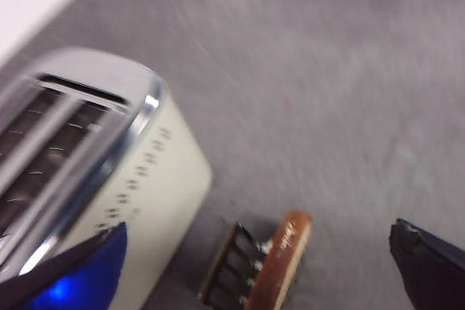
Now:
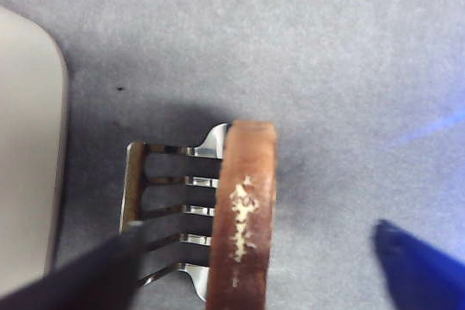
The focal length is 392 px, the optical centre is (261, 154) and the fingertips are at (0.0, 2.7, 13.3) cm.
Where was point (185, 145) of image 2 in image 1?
[258, 238]
